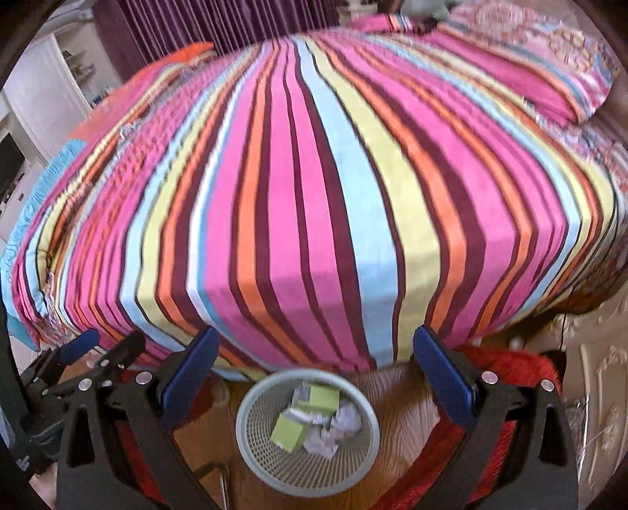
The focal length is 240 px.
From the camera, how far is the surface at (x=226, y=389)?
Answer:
Approximately 23.1 in.
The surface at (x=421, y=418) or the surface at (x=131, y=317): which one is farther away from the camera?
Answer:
That's the surface at (x=421, y=418).
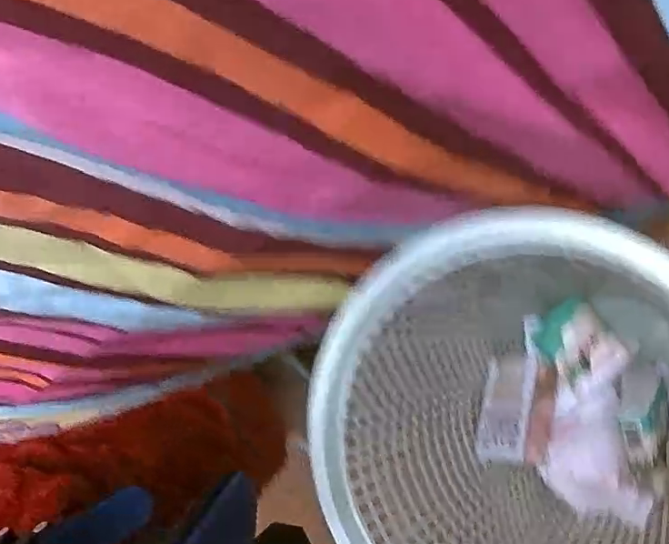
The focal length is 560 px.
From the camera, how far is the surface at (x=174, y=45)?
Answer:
Approximately 4.5 in.
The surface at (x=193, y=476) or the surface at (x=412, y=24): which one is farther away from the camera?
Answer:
That's the surface at (x=193, y=476).
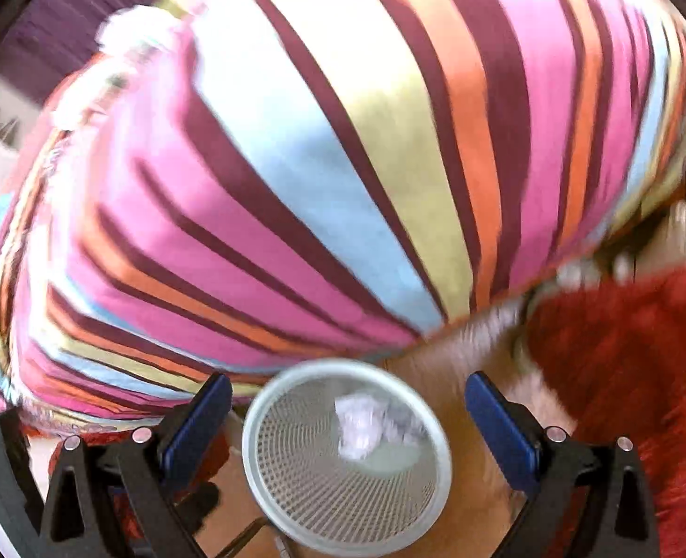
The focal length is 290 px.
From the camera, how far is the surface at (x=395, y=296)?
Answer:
Approximately 7.5 in.
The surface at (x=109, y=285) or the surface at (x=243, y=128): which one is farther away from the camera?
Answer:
That's the surface at (x=109, y=285).
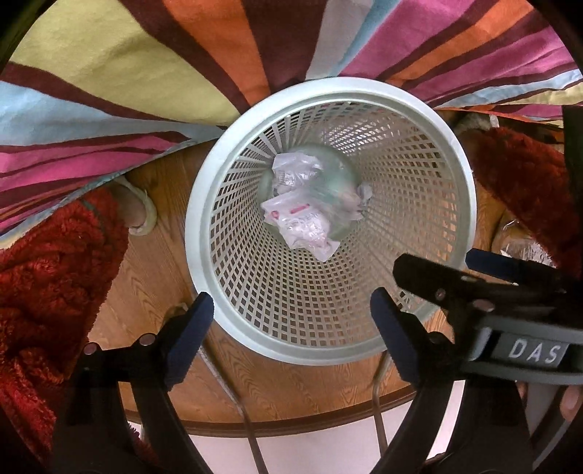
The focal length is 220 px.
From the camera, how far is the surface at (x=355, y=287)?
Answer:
Approximately 10.8 in.
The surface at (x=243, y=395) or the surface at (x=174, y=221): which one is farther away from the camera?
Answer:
That's the surface at (x=243, y=395).
